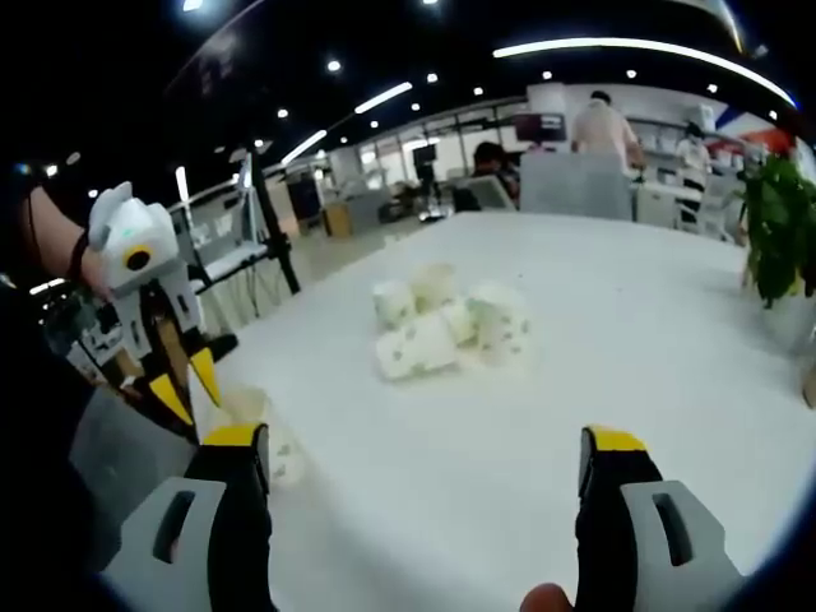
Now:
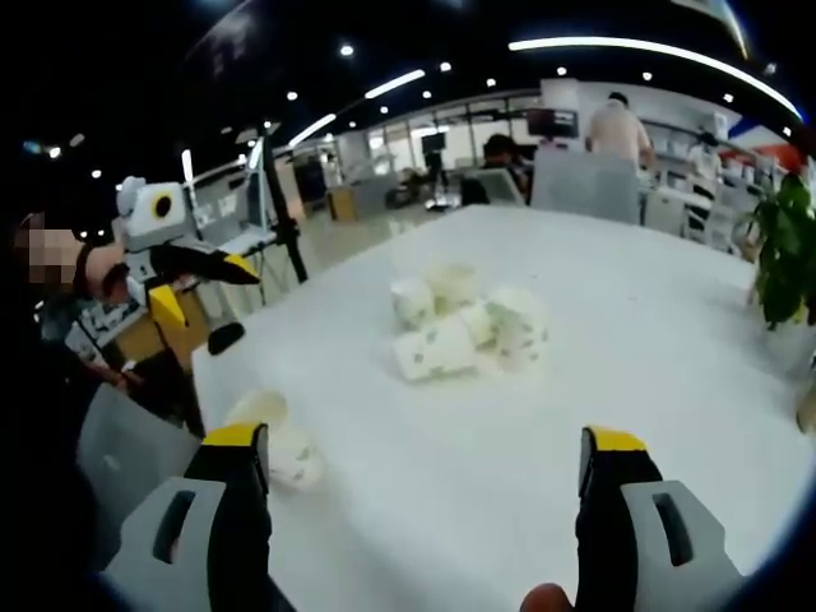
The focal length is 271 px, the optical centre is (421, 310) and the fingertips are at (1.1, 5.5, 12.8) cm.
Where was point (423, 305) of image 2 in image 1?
[404, 305]
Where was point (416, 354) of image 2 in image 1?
[395, 351]
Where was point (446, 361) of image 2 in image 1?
[427, 358]
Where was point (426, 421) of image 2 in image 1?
[407, 418]
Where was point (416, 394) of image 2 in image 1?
[399, 393]
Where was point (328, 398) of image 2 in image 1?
[313, 400]
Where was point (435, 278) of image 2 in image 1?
[416, 279]
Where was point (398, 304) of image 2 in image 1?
[379, 305]
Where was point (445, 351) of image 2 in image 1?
[424, 347]
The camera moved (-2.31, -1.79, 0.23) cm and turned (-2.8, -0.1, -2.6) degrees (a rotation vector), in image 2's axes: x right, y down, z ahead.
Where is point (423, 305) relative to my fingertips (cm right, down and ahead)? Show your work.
Match in image 1: (404, 305)
Lens distortion: small
With the camera's turn undone = (404, 305) rotated by (2.8, 0.1, 2.6) degrees = (405, 291)
Disparity in x = 405 - 423 = -18 px
Pixels from centre = 405 - 421 = -16 px
Depth = (focal length * move right - pixels from centre * move ahead) / disparity = (271 * (-2.31) - (-16) * 0.23) / (-18) = (-626.01 - (-3.68)) / (-18) = -622.33 / (-18) = 34.6 cm
Right of the camera = (x - centre x) * depth / focal length = (423 - 421) * 34.6 / 271 = 0.3 cm
Down from the camera = (y - centre y) * depth / focal length = (305 - 310) * 34.6 / 271 = -0.6 cm
Offset = (right, down, depth) - fingertips = (0.3, -0.6, 34.6) - (1.1, 5.5, 12.8) = (-0.8, -6.1, 21.8) cm
Between the fingers? no
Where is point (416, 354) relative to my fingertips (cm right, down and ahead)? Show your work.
Match in image 1: (395, 351)
Lens distortion: small
With the camera's turn undone = (395, 351) rotated by (2.8, 0.1, 2.6) degrees = (394, 336)
Disparity in x = 394 - 416 = -22 px
Pixels from centre = 394 - 421 = -27 px
Depth = (focal length * move right - pixels from centre * move ahead) / disparity = (271 * (-2.31) - (-27) * 0.23) / (-22) = (-626.01 - (-6.21)) / (-22) = -619.8 / (-22) = 28.2 cm
Right of the camera = (x - centre x) * depth / focal length = (416 - 421) * 28.2 / 271 = -0.5 cm
Down from the camera = (y - centre y) * depth / focal length = (354 - 310) * 28.2 / 271 = 4.6 cm
Offset = (right, down, depth) - fingertips = (-0.5, 4.6, 28.2) - (1.1, 5.5, 12.8) = (-1.6, -0.9, 15.4) cm
Between the fingers? no
